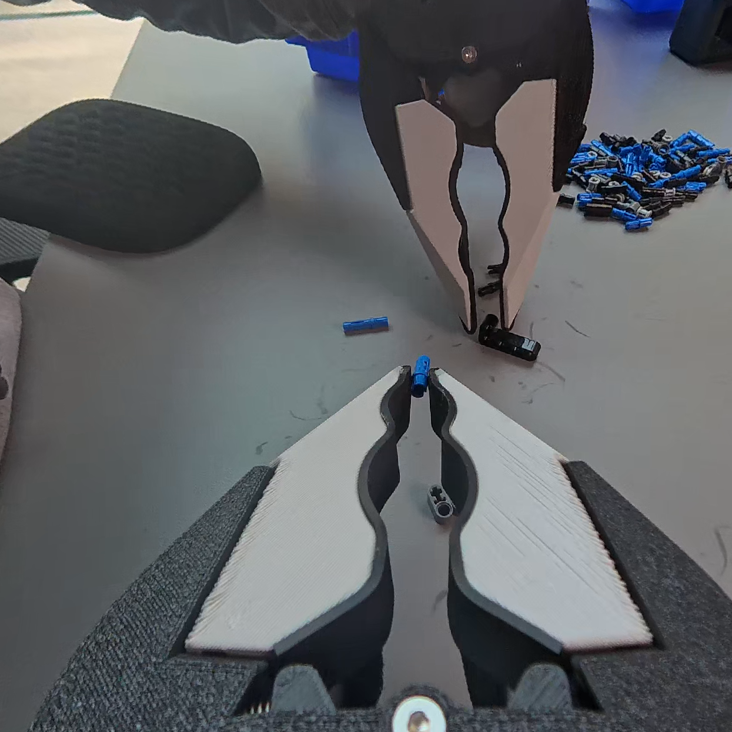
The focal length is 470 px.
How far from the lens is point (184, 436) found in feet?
0.749

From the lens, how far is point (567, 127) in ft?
0.645

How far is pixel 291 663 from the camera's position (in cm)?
6.0

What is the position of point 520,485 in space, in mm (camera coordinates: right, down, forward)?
(30, 23, 85)

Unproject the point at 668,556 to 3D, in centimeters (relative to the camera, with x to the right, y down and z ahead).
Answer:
(4.9, 3.1, 6.7)

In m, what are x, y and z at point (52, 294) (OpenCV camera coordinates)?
(-0.172, -0.036, 0.300)

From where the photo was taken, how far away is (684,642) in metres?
0.055

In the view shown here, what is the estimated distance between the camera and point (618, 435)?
20.2 cm

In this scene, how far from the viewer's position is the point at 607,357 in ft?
0.758

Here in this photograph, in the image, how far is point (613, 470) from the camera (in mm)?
191

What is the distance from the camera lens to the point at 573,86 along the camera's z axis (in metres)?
0.192

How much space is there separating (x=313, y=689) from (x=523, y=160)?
0.683ft

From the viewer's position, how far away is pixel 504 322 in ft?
0.770

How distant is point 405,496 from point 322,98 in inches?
14.40
